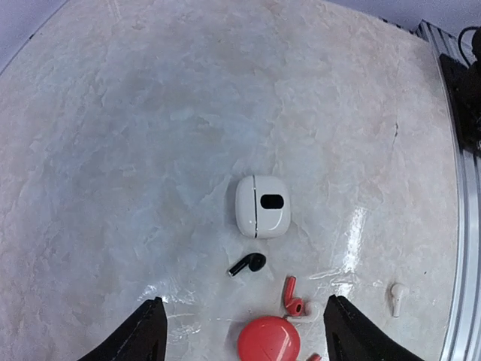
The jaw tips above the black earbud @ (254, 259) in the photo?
no
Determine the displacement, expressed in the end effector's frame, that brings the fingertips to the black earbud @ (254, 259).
0.010 m to the right, 0.059 m down and 0.094 m forward
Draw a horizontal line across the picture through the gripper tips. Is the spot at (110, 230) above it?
yes
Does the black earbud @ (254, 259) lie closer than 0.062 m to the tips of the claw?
no
